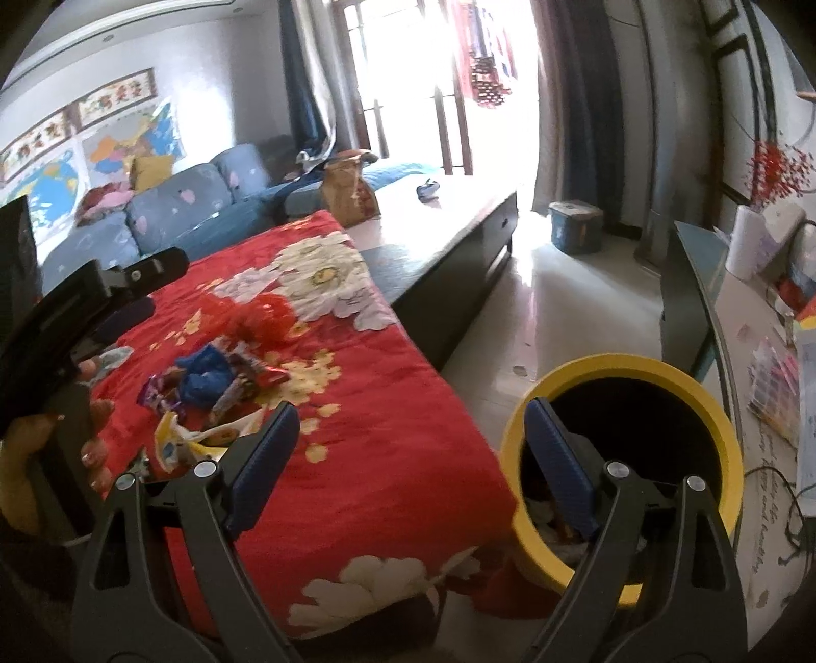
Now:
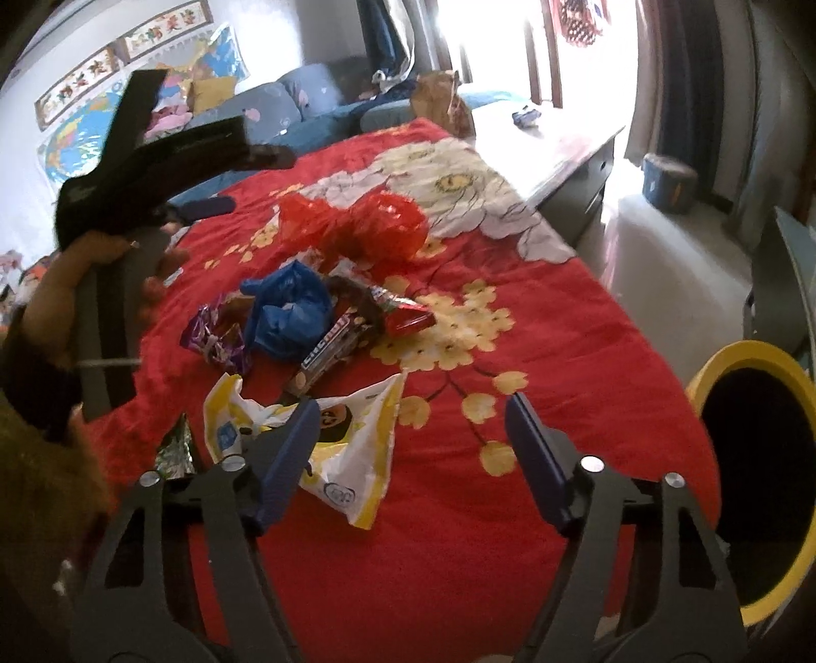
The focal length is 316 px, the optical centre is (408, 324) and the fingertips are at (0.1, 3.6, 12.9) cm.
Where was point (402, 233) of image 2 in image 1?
[273, 322]
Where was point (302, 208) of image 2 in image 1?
[214, 305]
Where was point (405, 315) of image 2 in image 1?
[269, 375]
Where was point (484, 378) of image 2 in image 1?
[314, 409]
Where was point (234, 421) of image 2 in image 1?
[173, 440]
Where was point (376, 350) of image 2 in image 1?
[257, 398]
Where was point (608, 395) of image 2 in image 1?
[391, 412]
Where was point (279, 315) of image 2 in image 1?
[199, 380]
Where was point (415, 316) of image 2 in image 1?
[276, 376]
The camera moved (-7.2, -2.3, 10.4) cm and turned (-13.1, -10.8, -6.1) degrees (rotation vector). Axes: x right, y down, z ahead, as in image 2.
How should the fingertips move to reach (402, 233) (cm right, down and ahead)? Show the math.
In image 1: (273, 322)
Lens distortion: too large to triangulate
Depth by eye ≈ 21.4 cm
Right of the camera ≈ -0.4 cm
Down from the camera ≈ -6.4 cm
Offset = (right, down, depth) - fingertips = (-0.4, -6.4, 21.4) - (0.1, 3.6, 12.9) = (-0.5, -10.0, 8.5) cm
If I closed now, would that point be between the fingertips? no
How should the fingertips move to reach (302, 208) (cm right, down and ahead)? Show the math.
In image 1: (214, 305)
Lens distortion: too large to triangulate
Depth by eye ≈ 26.5 cm
Right of the camera ≈ -9.8 cm
Down from the camera ≈ -10.7 cm
Offset = (right, down, depth) - fingertips = (-9.8, -10.7, 26.5) - (0.1, 3.6, 12.9) = (-9.9, -14.3, 13.6) cm
If I closed now, would that point be between the fingertips? no
